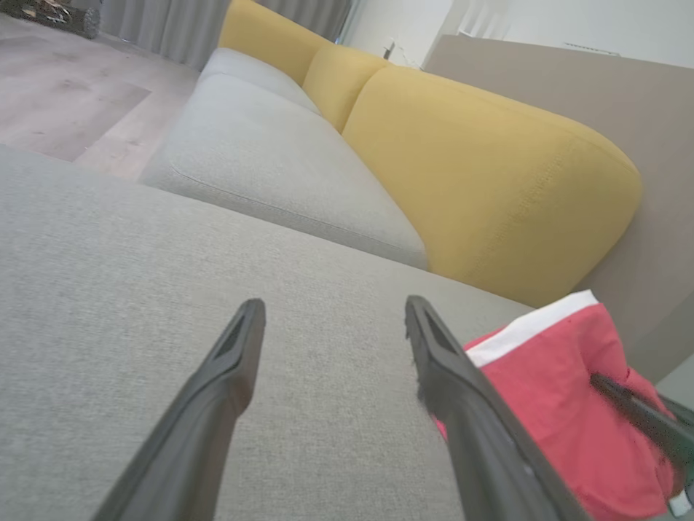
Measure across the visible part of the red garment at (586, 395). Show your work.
True span ≈ 16.3 cm
Endpoints: (524, 315), (666, 500)
Apparent span = sqrt((666 - 524)^2 + (500 - 315)^2) = 233 px
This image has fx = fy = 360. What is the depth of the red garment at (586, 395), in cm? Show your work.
Depth = focal length * true span / apparent span = 360 * 16.3 / 233 = 25.2 cm
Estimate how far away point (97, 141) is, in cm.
123.8
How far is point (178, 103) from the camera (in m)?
2.020
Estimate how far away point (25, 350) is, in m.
0.181
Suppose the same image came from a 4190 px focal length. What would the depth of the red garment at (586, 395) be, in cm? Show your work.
Depth = focal length * true span / apparent span = 4190 * 16.3 / 233 = 293.1 cm
